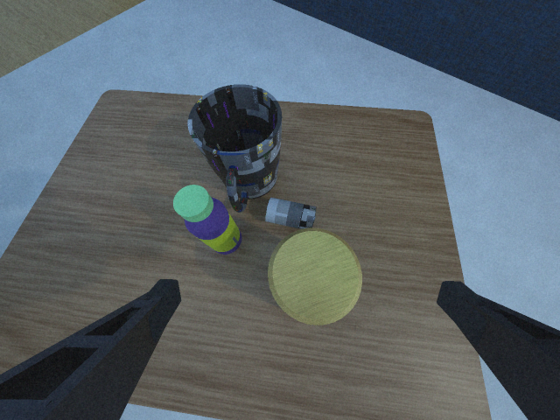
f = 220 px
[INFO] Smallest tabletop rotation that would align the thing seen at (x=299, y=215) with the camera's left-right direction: 13°
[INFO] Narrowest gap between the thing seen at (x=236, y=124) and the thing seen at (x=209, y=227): 7 millimetres
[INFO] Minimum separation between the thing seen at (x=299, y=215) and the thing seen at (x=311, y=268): 27 millimetres
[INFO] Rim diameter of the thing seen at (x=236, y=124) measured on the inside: 90 millimetres
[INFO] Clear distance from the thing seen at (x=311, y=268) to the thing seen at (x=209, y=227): 59 millimetres
